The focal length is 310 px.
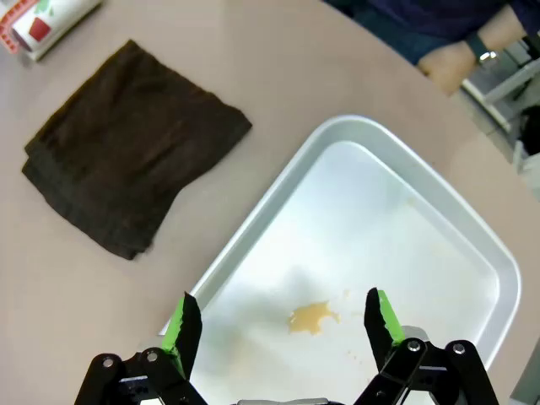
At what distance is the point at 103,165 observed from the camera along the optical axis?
0.229m

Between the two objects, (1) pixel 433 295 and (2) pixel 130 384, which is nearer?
(2) pixel 130 384

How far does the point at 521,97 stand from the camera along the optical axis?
3.529 ft

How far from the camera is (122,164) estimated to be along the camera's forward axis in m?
0.232

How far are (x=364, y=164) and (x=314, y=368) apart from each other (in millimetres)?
186

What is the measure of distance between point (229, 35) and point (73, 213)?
0.226m

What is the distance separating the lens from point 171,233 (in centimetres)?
24.1

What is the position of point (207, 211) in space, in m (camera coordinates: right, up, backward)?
(-0.051, -0.002, -0.248)

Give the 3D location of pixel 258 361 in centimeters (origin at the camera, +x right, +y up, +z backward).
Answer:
(-0.9, -12.5, -23.1)

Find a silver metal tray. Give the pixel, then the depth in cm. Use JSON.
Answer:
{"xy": [472, 245], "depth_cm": 27.9}

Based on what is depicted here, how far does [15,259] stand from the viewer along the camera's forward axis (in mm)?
215

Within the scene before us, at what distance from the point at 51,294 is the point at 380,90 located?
1.236 ft

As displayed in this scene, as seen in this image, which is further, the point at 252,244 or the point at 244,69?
the point at 244,69

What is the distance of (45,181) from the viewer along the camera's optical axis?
218mm

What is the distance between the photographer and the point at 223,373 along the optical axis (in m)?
0.225

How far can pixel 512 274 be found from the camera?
272 mm

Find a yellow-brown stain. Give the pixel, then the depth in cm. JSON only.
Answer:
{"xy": [311, 317], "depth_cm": 24.4}

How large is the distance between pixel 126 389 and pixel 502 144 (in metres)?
1.532

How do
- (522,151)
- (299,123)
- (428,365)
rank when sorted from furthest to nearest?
(522,151) → (299,123) → (428,365)
